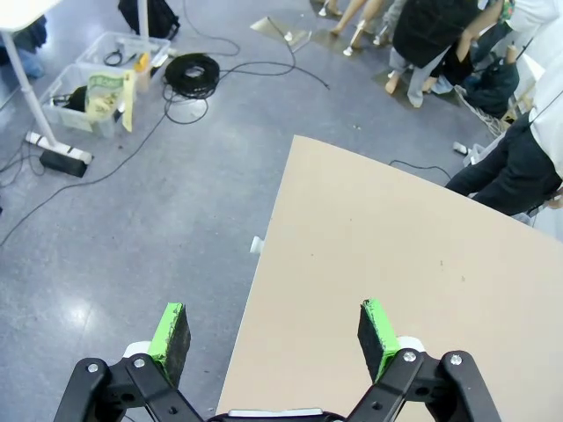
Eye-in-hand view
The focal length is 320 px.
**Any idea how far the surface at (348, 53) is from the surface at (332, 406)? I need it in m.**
2.226

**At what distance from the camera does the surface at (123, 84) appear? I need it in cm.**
130.6

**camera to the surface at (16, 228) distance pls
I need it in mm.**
1127

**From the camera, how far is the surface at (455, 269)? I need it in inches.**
20.1

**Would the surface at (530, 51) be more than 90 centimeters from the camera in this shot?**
Yes

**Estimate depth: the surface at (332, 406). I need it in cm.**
38.9

